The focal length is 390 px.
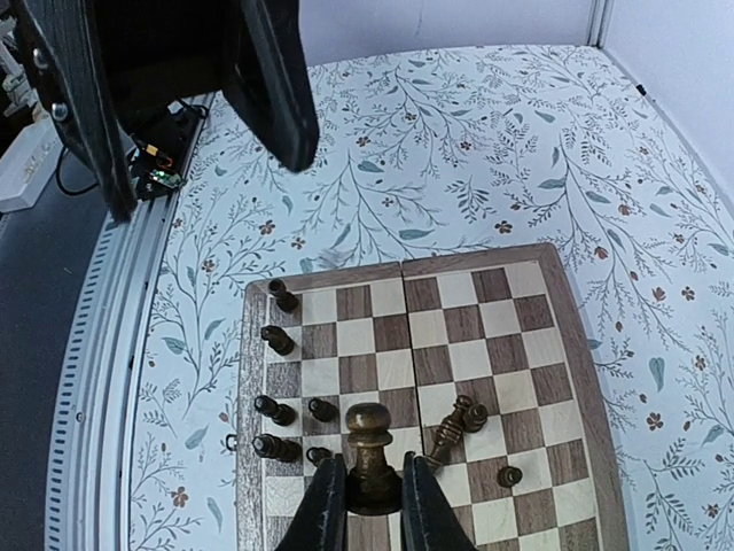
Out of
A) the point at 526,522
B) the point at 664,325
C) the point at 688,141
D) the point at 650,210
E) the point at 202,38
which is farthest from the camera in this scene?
the point at 688,141

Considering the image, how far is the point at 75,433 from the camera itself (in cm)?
31.0

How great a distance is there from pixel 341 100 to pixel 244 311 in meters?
0.35

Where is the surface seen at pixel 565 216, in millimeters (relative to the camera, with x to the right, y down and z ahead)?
(207, -59, 373)

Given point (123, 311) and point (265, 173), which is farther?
point (265, 173)

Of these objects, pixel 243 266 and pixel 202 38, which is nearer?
pixel 202 38

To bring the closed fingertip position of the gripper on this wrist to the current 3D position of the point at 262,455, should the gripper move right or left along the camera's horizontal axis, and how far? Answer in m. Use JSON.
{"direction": "left", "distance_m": 0.070}

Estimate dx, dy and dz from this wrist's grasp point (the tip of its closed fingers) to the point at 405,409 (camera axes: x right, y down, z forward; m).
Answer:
(0.025, 0.047, 0.180)

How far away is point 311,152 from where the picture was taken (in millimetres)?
89

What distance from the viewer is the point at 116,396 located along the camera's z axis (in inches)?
13.00

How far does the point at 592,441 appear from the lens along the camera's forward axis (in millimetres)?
238

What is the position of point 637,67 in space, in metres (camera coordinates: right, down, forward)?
(0.464, -0.355, 0.502)

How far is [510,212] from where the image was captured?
384 millimetres

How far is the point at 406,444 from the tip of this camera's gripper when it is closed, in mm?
182

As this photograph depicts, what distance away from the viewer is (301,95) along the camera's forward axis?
0.275ft

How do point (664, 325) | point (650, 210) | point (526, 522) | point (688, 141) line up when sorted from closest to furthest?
point (526, 522) → point (664, 325) → point (650, 210) → point (688, 141)

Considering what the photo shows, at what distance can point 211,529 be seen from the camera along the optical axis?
0.26 metres

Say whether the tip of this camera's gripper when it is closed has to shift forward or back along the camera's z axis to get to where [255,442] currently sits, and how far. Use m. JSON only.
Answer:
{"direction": "forward", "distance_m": 0.128}

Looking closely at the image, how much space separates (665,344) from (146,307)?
20.84 inches

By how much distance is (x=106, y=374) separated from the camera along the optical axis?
34.4 centimetres

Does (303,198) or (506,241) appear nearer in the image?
(506,241)

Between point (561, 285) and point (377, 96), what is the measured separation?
1.210 ft

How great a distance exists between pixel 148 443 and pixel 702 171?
0.72 metres

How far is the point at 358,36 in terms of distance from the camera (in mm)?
594

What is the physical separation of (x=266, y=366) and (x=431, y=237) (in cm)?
19.8

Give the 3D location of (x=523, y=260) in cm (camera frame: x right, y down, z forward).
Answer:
(13.5, -1.1, 32.5)

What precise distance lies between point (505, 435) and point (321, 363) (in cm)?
15.0
